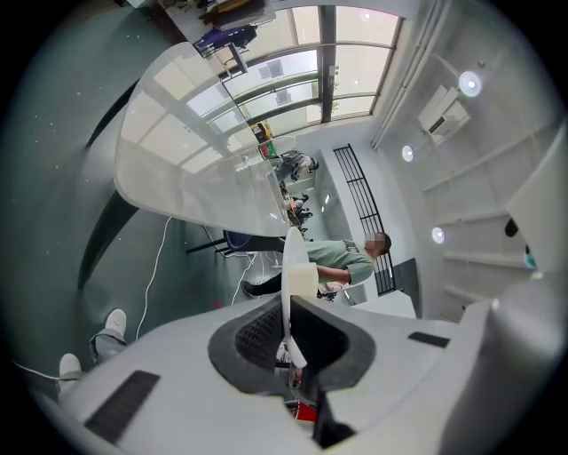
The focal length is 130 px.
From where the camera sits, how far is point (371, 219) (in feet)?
14.68

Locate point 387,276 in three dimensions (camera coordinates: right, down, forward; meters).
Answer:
(3.933, 1.900, 4.282)

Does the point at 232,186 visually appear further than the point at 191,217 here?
Yes

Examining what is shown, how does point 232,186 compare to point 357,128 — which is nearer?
point 232,186

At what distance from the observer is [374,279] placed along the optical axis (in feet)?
13.88

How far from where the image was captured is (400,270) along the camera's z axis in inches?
165.17

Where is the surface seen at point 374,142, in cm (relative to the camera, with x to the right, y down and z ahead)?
(363.1, -349.9, 436.5)

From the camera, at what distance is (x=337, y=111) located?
347.9 cm

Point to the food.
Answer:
(305, 281)

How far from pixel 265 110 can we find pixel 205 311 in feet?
14.97

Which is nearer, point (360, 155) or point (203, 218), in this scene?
point (203, 218)

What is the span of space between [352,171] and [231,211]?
220.18 inches

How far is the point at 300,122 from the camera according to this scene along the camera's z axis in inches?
147.35

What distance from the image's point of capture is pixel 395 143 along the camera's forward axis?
3.95 metres

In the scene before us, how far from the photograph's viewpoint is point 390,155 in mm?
4366

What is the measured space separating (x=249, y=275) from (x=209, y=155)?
64.68 inches

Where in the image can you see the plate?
(288,266)

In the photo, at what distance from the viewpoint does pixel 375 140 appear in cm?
422.0

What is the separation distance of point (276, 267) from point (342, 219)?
11.308ft
